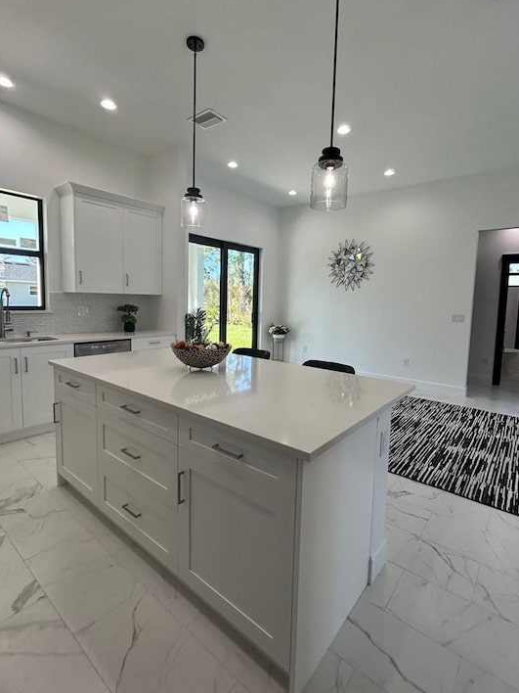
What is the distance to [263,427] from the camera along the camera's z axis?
1.20 meters

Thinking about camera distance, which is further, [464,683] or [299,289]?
[299,289]

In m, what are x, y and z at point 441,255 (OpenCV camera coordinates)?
(2.71, -1.36, 4.92)

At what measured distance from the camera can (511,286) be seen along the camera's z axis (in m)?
5.84

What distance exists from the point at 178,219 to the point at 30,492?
3139 millimetres

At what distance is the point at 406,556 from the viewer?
1897 mm

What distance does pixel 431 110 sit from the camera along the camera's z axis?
298 centimetres

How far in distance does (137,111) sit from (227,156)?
1291 millimetres

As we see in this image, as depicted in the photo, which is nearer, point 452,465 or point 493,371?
point 452,465

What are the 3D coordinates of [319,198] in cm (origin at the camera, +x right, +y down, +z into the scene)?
(35, -87, 192)

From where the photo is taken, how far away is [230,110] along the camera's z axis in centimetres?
316

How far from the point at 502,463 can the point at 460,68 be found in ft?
10.4

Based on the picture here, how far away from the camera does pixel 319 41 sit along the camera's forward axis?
2227 mm

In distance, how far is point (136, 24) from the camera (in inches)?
85.0

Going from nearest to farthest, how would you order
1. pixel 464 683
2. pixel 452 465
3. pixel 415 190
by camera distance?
pixel 464 683 < pixel 452 465 < pixel 415 190

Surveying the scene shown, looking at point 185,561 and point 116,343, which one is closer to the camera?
point 185,561

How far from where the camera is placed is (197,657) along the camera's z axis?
1.37m

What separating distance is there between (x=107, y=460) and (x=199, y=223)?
172 cm

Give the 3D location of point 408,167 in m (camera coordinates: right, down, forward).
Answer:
(2.00, -2.40, 4.38)

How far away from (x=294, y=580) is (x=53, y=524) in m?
1.65

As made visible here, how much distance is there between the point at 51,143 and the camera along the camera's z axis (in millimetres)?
3603

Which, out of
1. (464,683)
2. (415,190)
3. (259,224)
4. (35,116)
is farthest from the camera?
(259,224)

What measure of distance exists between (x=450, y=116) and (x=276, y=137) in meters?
1.75
